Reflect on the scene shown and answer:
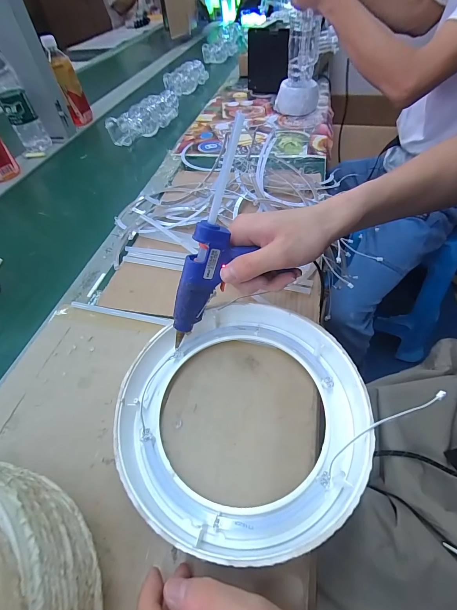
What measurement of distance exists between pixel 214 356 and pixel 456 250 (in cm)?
85.1

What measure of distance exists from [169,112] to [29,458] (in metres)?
0.81

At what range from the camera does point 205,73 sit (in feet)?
3.35

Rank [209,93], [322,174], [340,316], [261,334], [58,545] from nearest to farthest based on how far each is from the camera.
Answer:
[58,545]
[261,334]
[322,174]
[340,316]
[209,93]

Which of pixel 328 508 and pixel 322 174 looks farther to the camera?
pixel 322 174

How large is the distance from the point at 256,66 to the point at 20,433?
1.05m

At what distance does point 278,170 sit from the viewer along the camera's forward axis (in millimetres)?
527

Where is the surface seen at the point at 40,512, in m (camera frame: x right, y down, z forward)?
(-0.111, 0.123, 0.177)

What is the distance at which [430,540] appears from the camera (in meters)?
0.28

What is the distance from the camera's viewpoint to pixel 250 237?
27.4 centimetres

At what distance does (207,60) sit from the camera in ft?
3.95

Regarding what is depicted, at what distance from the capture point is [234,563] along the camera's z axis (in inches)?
7.69

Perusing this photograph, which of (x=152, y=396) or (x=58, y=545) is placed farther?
(x=152, y=396)

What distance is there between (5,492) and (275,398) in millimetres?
216

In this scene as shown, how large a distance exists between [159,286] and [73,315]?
0.368 feet

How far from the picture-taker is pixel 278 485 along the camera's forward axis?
0.815ft

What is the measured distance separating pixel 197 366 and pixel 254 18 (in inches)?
88.06

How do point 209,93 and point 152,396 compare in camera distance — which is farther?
point 209,93

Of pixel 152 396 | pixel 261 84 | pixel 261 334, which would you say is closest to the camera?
pixel 152 396

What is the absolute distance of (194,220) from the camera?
47.9cm

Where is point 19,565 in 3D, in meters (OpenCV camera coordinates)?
(-0.102, 0.127, 0.147)

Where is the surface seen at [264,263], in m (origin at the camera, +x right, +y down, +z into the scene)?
(0.031, -0.036, 0.260)

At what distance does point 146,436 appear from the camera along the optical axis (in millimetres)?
264
